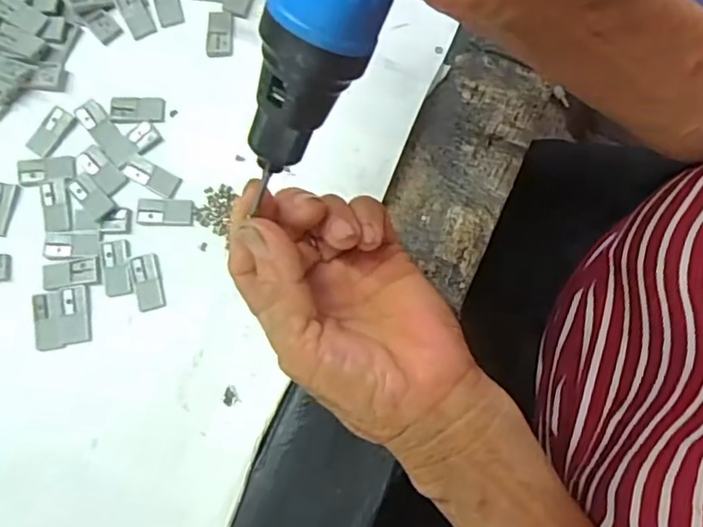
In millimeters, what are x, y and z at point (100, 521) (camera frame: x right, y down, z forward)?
(-116, 119, 268)

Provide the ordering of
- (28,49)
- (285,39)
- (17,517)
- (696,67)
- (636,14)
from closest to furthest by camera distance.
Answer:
(285,39) → (636,14) → (696,67) → (17,517) → (28,49)

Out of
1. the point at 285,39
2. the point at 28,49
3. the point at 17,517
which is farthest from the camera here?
the point at 28,49

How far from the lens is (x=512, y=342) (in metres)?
0.764

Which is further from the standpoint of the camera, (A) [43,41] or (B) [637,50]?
(A) [43,41]

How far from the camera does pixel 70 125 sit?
31.5 centimetres

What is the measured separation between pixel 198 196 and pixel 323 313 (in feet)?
0.342

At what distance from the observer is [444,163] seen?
310mm

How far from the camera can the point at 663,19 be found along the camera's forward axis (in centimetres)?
20.6

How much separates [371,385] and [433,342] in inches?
1.15

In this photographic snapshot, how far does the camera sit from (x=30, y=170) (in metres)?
0.310

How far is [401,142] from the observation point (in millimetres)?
304

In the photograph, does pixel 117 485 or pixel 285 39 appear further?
pixel 117 485

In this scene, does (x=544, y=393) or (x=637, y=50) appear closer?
(x=637, y=50)

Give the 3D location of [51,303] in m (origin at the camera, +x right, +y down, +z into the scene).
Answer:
(-0.149, 0.020, 0.291)

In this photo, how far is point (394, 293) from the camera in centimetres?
23.9

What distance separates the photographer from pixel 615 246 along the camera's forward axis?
0.965ft

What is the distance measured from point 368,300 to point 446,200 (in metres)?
0.085

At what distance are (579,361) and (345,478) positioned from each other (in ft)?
0.471

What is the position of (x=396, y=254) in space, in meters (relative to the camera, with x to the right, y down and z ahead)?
(0.019, -0.004, 0.249)

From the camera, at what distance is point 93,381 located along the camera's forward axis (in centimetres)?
28.4

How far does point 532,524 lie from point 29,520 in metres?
0.225

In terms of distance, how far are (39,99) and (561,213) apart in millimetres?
629
